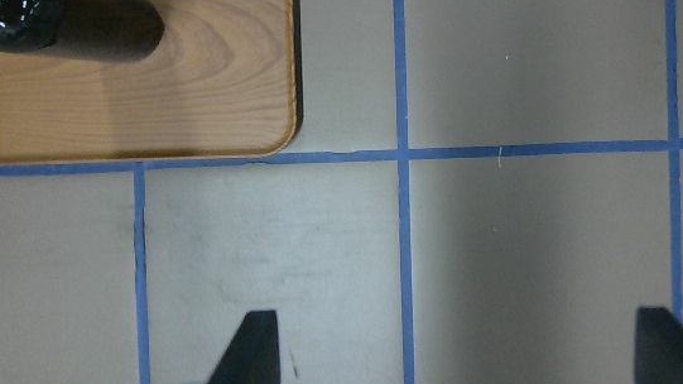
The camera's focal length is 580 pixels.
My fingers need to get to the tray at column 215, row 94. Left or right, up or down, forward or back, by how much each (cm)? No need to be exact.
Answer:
left by 19 cm / up by 3 cm / forward by 37 cm
